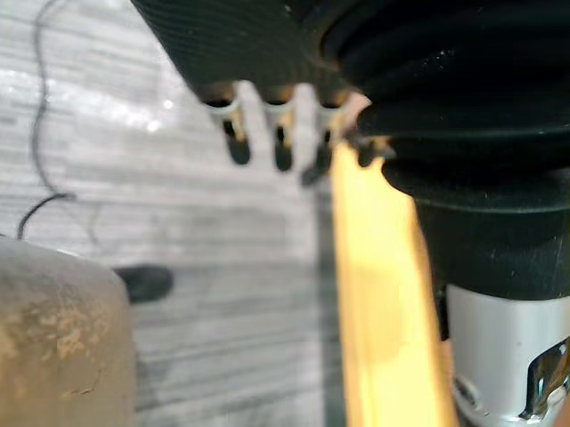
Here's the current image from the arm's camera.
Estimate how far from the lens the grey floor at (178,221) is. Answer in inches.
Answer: 21.2 in or so.
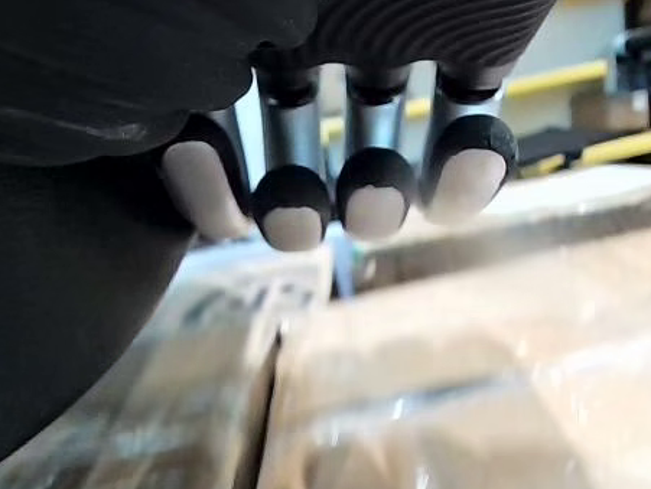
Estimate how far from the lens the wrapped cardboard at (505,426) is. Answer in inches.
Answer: 3.9 in or so.
